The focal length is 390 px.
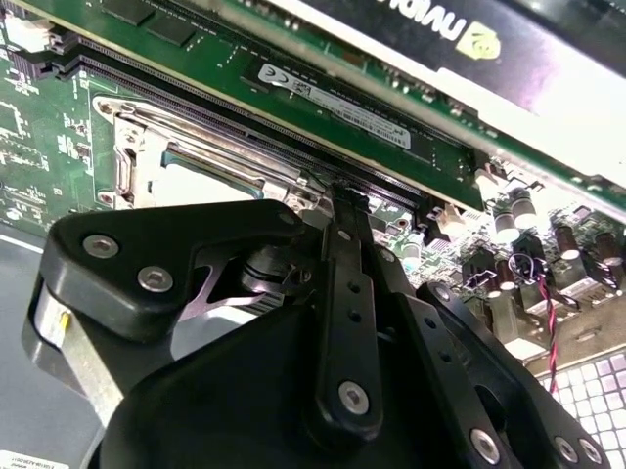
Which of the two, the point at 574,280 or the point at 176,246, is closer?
the point at 176,246

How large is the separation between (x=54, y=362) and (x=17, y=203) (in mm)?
171

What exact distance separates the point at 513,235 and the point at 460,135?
11.4cm

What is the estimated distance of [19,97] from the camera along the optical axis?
151mm

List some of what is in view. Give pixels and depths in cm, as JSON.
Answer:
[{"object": "graphics card", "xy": [440, 40], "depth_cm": 4.4}, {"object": "memory stick", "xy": [333, 98], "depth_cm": 11.2}, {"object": "cpu", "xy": [201, 180], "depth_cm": 15.6}]

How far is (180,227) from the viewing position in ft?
0.291

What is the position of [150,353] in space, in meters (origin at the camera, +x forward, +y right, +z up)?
(0.070, -0.029, -0.022)

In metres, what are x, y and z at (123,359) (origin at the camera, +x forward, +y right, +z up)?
(0.066, -0.032, -0.022)

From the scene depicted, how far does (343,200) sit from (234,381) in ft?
0.292

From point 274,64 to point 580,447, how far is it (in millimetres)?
118

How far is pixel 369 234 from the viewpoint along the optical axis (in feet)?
0.425

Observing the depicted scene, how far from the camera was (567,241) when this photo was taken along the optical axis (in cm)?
14.8

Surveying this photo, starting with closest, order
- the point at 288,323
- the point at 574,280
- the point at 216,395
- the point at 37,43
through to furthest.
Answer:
the point at 216,395 → the point at 288,323 → the point at 37,43 → the point at 574,280

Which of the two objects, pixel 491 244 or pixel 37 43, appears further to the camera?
pixel 491 244

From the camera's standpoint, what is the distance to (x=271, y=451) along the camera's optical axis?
0.185 feet

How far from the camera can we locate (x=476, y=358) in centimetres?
10.1

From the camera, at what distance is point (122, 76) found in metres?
0.129

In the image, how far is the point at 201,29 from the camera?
10.8cm
